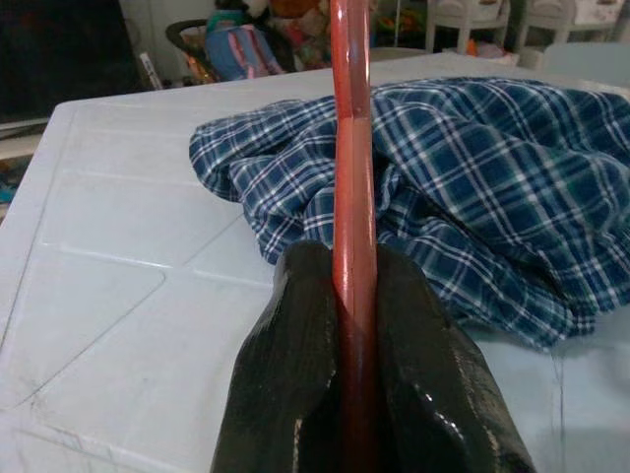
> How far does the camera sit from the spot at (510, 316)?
It's roughly 7.1 inches from the lens.
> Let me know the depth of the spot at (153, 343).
It's 8.3 inches away.
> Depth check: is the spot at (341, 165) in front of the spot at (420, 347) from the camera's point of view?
no
